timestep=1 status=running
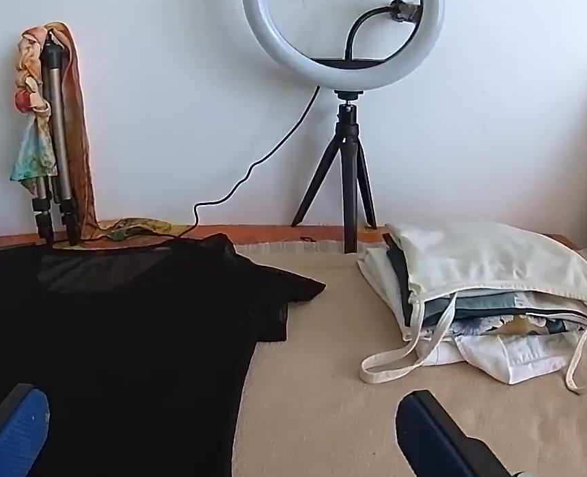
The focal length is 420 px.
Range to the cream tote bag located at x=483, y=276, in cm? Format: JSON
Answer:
{"result_cm": 38.5}
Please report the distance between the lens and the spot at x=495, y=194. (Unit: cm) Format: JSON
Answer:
{"result_cm": 66.0}
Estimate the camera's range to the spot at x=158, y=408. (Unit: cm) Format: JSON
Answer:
{"result_cm": 28.1}
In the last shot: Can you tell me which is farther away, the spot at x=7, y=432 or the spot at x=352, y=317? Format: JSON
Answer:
{"result": "spot at x=352, y=317"}
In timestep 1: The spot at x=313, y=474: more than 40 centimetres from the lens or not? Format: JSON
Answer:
{"result": false}
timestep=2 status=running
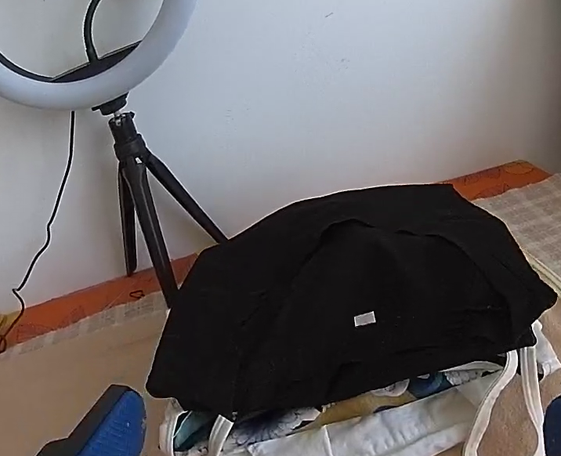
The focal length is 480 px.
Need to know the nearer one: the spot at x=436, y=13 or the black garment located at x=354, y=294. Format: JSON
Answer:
{"result": "black garment located at x=354, y=294"}
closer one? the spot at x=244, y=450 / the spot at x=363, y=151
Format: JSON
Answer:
{"result": "spot at x=244, y=450"}
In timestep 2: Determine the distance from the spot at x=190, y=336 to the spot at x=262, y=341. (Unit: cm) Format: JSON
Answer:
{"result_cm": 5.2}
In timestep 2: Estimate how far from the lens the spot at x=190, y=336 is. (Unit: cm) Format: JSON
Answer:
{"result_cm": 30.9}
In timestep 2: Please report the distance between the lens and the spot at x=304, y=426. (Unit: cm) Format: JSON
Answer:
{"result_cm": 27.9}
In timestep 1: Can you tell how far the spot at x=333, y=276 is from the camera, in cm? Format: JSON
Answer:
{"result_cm": 48.3}
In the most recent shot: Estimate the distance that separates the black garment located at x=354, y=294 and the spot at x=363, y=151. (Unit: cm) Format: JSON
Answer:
{"result_cm": 29.5}
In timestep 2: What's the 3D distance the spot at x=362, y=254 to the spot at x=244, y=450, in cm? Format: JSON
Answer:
{"result_cm": 15.4}
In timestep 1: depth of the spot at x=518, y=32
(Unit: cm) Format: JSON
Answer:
{"result_cm": 54.3}
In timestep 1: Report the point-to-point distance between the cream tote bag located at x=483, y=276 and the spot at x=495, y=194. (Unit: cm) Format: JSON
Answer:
{"result_cm": 33.7}
